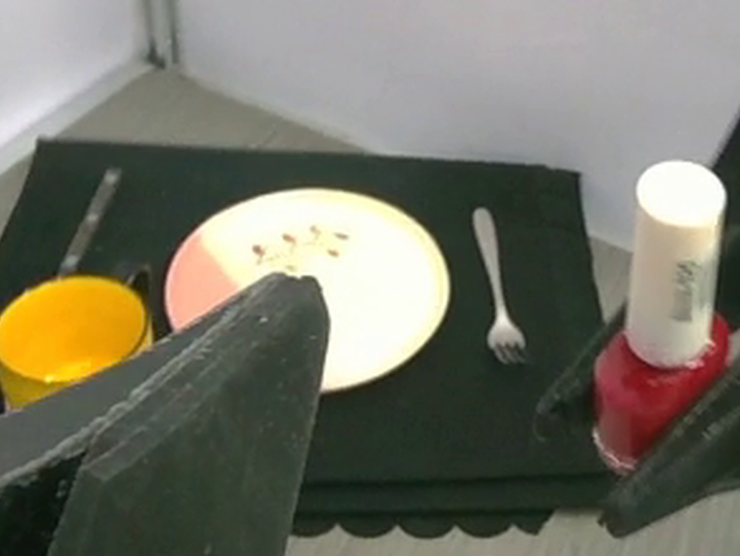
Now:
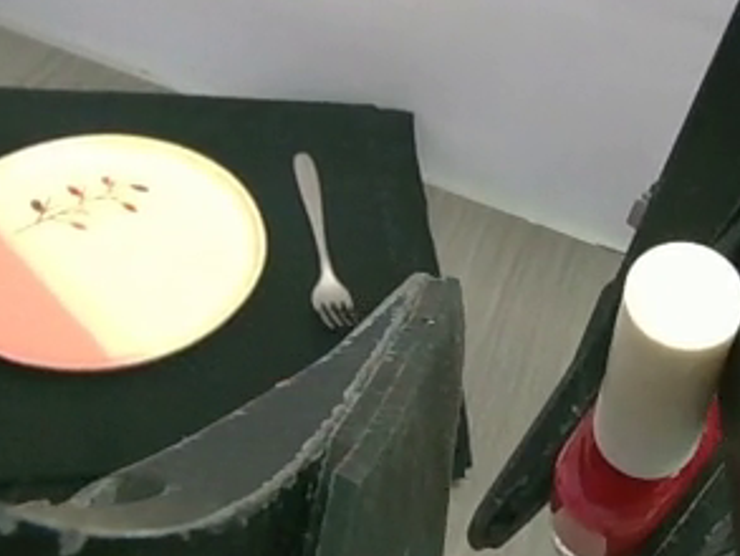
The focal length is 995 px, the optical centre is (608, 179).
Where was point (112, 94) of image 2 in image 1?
[319, 155]
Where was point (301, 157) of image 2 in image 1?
[480, 212]
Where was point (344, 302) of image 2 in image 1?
[517, 342]
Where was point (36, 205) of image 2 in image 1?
[257, 249]
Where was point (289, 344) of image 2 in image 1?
[467, 379]
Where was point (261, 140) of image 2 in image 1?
[445, 195]
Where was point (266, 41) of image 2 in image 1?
[451, 108]
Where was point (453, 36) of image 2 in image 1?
[618, 102]
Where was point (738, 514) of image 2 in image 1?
on the gripper
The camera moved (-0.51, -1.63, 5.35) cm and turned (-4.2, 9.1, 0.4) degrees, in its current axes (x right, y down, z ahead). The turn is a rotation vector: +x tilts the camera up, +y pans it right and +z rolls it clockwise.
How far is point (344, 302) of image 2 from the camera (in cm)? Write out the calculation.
In image 1: (517, 342)
Lens distortion: small
With the camera's turn undone = (517, 342) rotated by (4.2, -9.1, -0.4) degrees = (356, 272)
Parallax in y = 272 - 302 = -30 px
Pixels from centre = 272 - 179 = 93 px
Depth = (focal length * move down - pixels from centre * move ahead) / parallax = (995 * (-1.63) - 93 * 5.35) / (-30) = (-1621.85 - 497.55) / (-30) = -2119.4 / (-30) = 70.6 cm
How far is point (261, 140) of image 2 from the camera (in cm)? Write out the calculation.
In image 1: (445, 195)
Lens distortion: small
With the camera's turn undone = (445, 195) rotated by (4.2, -9.1, -0.4) degrees = (276, 123)
Parallax in y = 123 - 140 = -17 px
Pixels from centre = 123 - 179 = -56 px
Depth = (focal length * move down - pixels from centre * move ahead) / parallax = (995 * (-1.63) - (-56) * 5.35) / (-17) = (-1621.85 - (-299.6)) / (-17) = -1322.25 / (-17) = 77.8 cm
